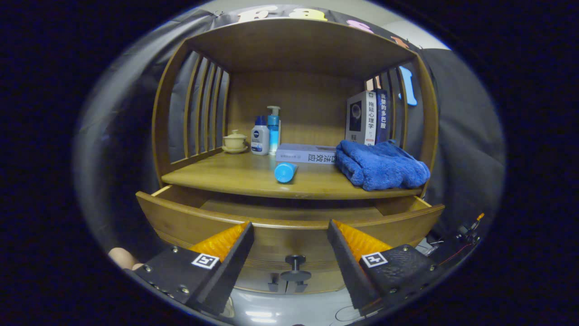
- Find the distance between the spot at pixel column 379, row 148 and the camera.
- about 31.4 centimeters
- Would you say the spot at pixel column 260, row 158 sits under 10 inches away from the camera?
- nope
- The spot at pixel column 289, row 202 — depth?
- about 39.0 centimeters
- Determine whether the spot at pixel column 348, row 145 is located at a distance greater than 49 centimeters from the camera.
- nope
